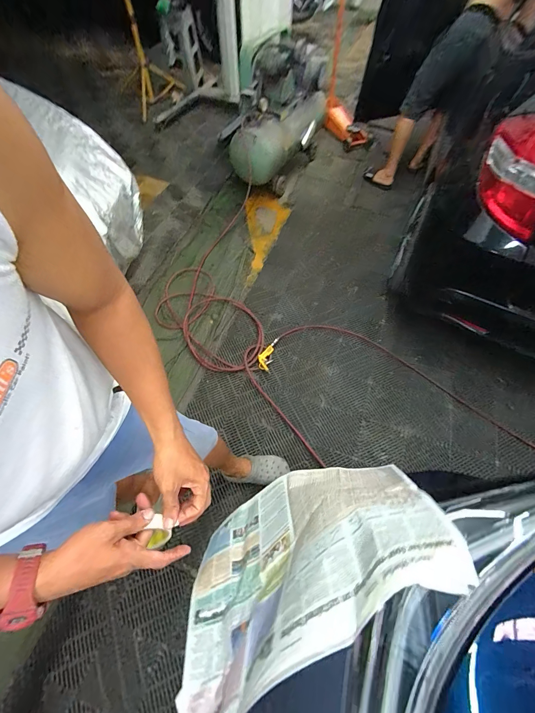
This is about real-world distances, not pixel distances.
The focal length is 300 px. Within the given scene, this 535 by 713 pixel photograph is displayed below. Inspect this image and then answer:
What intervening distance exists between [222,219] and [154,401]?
2114mm

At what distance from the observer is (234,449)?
138.3 centimetres

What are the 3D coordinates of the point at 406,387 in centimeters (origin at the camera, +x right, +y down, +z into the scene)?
(72.1, 15.9, 156.4)

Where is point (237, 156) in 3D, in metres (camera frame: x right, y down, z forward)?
(-0.217, -1.453, 2.193)

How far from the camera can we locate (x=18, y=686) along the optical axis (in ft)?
3.104

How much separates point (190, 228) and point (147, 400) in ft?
6.409

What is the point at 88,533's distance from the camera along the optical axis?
383 mm

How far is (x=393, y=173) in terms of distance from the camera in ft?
7.636

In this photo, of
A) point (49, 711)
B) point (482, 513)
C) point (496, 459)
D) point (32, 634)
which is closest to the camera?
point (482, 513)

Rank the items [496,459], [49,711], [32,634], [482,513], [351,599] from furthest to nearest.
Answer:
[496,459]
[32,634]
[49,711]
[482,513]
[351,599]

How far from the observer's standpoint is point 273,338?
1652mm

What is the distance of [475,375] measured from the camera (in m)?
1.615

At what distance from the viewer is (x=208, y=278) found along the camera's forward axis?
1876mm

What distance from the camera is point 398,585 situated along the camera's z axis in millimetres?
376

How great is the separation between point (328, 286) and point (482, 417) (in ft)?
3.744

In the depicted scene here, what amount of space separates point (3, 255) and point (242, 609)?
0.758 m

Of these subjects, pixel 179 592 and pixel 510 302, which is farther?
pixel 510 302

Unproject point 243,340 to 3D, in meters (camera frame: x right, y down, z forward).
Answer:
(-0.136, -0.088, 1.695)

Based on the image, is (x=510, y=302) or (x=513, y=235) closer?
(x=513, y=235)

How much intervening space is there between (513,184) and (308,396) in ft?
3.610

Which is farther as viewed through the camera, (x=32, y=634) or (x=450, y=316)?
(x=450, y=316)

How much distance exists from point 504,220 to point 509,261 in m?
0.160

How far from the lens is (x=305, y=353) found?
1646 mm
